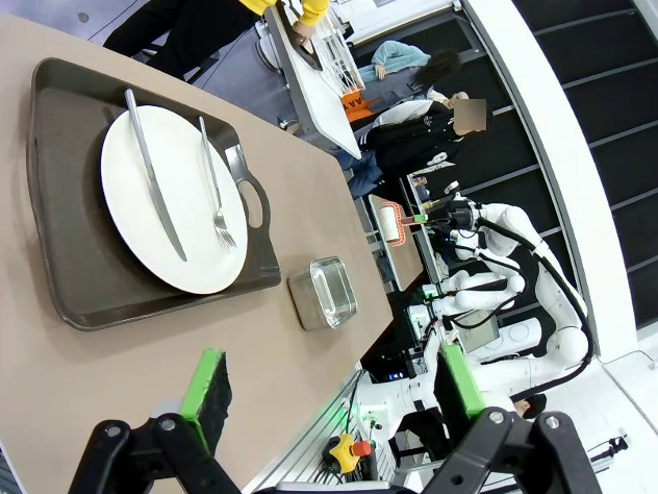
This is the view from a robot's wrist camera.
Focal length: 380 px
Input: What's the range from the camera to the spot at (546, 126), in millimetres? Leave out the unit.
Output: 3835
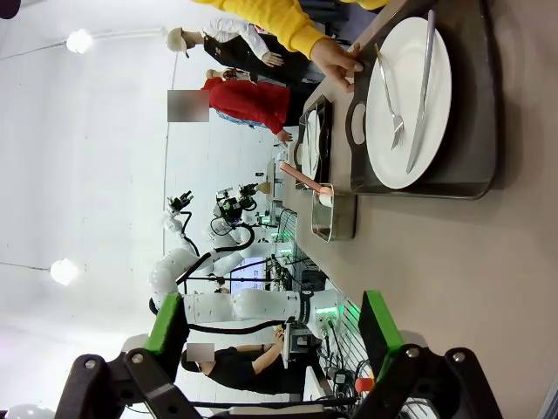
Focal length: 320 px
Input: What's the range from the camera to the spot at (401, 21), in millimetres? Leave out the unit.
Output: 402
